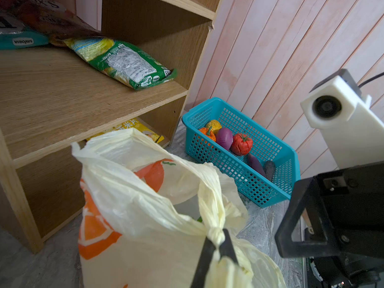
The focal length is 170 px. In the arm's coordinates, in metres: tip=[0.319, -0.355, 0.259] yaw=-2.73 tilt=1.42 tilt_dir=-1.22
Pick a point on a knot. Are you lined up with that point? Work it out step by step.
Knot: at (216, 233)
Going straight down, the gripper lands at: (215, 240)
Gap right in the picture ≈ -0.003 m
Gap up in the picture ≈ -0.002 m
Picture right, in the arm's axes = (cos(yaw), sin(yaw)) = (cos(-2.73), sin(-2.73)) = (-0.916, -0.400)
Picture up, in the arm's axes = (-sin(yaw), cos(yaw)) = (0.400, -0.916)
Move = gap right × picture right + gap up × picture up = -0.003 × (-0.916, -0.400) + (-0.002) × (0.400, -0.916) = (0.002, 0.003) m
New position = tip + move = (0.319, -0.355) + (0.002, 0.003) = (0.321, -0.352) m
Distance to move = √(0.002² + 0.003²) = 0.004 m
Lined up (within 0.02 m)? 0.004 < 0.02, so yes
